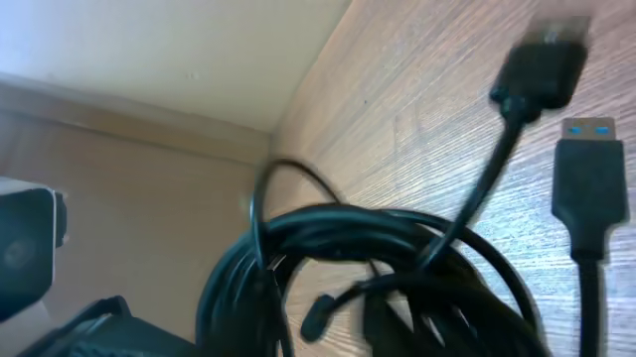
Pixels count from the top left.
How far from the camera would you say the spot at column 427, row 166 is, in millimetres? Maybe 281 mm.
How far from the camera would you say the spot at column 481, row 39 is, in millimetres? Maybe 250 mm.
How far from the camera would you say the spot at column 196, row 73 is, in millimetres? Maybe 737 mm.
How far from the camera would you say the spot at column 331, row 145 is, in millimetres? Maybe 500 mm.
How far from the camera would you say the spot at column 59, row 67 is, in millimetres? Maybe 743 mm.
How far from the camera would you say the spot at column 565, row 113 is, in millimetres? Maybe 180 mm.
